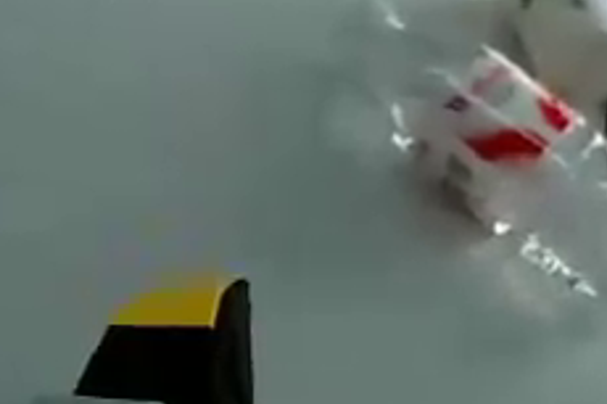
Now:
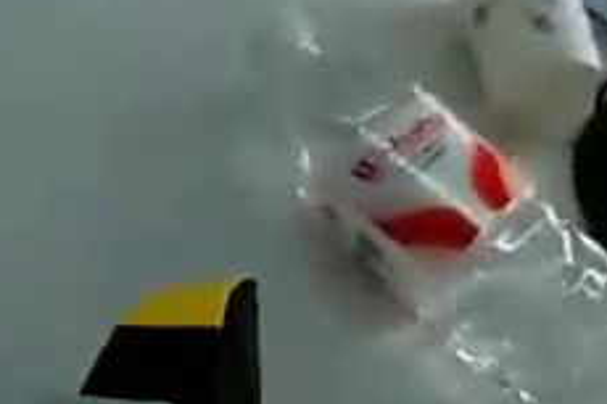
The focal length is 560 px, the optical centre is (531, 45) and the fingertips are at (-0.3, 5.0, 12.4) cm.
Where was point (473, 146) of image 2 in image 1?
[539, 93]
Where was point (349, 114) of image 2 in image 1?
[437, 67]
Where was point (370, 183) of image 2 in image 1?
[462, 115]
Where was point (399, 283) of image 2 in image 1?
[481, 203]
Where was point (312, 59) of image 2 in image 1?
[395, 32]
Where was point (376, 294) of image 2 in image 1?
[458, 218]
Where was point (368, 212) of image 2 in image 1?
[462, 137]
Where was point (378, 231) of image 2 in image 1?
[471, 153]
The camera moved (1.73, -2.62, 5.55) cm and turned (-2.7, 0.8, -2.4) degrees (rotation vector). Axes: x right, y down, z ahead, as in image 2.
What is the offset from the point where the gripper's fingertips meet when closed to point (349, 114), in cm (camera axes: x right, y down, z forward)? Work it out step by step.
Match in image 1: (437, 67)
Lens distortion: too large to triangulate
Depth by eye ≈ 17.6 cm
Right of the camera ≈ -6.0 cm
Down from the camera ≈ 2.3 cm
Offset = (right, down, depth) - fingertips = (-6.0, 2.3, 17.6) - (-0.3, 5.0, 12.4) = (-5.7, -2.7, 5.2) cm
If I closed now, would that point be between the fingertips? no
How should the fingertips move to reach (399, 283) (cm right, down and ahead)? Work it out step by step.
Match in image 1: (481, 203)
Lens distortion: too large to triangulate
Depth by eye ≈ 16.4 cm
Right of the camera ≈ -4.2 cm
Down from the camera ≈ 7.6 cm
Offset = (right, down, depth) - fingertips = (-4.2, 7.6, 16.4) - (-0.3, 5.0, 12.4) = (-3.9, 2.6, 4.0) cm
If I closed now, would that point be between the fingertips? no
